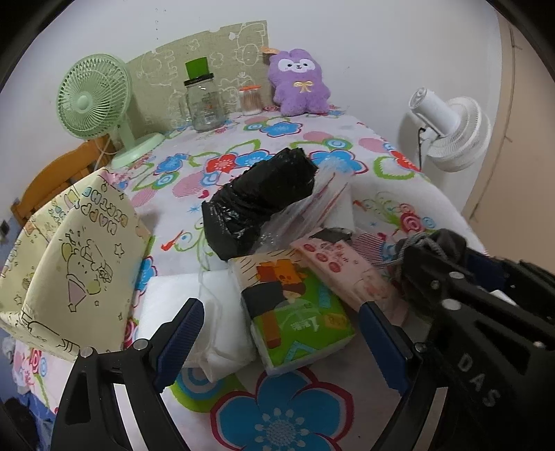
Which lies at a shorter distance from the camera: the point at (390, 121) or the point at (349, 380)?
point at (349, 380)
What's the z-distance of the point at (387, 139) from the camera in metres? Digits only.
0.644
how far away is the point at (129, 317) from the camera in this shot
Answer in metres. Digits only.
0.147
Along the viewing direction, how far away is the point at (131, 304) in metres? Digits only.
0.155
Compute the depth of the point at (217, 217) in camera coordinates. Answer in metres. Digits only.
0.155
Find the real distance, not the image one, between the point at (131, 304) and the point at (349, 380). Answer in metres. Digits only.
0.187
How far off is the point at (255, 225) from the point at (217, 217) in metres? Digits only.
0.030
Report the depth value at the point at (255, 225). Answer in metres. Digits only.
0.162
